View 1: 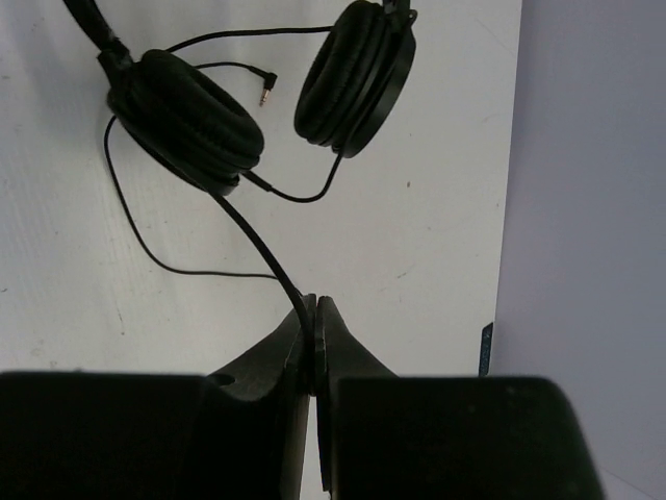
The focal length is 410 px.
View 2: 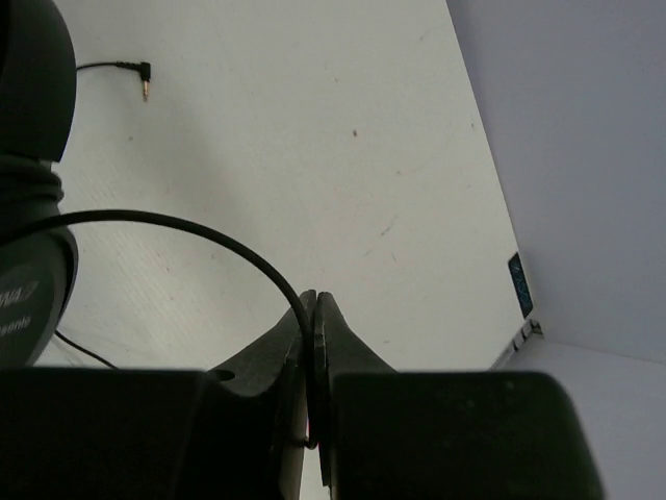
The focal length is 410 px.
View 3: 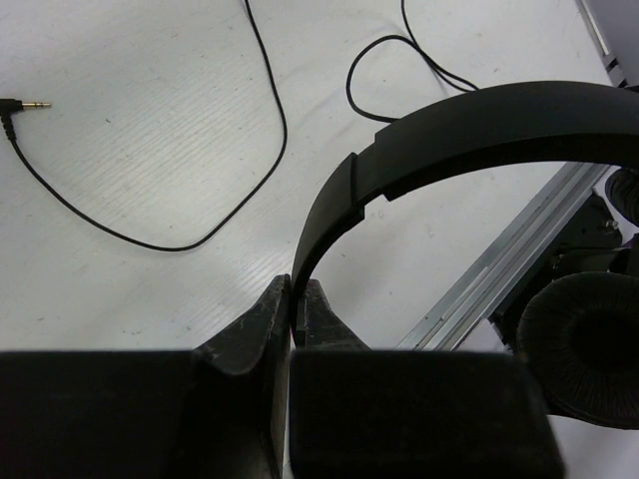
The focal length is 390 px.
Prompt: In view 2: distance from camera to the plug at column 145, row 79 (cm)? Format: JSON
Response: {"value_cm": 30.9}

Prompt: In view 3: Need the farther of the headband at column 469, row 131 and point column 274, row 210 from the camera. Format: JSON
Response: {"value": "point column 274, row 210"}

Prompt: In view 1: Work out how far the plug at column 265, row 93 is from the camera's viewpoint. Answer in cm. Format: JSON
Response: {"value_cm": 33.6}

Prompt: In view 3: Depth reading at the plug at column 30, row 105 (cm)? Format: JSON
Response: {"value_cm": 23.5}

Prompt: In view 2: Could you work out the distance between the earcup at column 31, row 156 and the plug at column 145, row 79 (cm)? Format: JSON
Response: {"value_cm": 23.9}

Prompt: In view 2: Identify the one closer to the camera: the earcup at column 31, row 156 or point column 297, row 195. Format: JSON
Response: {"value": "earcup at column 31, row 156"}

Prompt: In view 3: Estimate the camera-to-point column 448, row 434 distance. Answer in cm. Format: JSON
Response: {"value_cm": 3.0}

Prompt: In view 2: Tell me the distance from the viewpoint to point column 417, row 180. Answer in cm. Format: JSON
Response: {"value_cm": 48.9}

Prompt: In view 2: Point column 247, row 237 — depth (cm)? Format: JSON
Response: {"value_cm": 36.4}

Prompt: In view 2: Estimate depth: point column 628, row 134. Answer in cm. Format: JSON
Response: {"value_cm": 45.1}

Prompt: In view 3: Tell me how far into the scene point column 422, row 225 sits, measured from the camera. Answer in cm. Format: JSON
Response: {"value_cm": 35.1}

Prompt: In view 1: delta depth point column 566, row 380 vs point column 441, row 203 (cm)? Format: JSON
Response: {"value_cm": 11.1}

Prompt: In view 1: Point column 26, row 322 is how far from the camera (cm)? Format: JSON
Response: {"value_cm": 27.3}

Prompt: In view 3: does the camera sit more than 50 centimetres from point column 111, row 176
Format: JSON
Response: {"value": false}

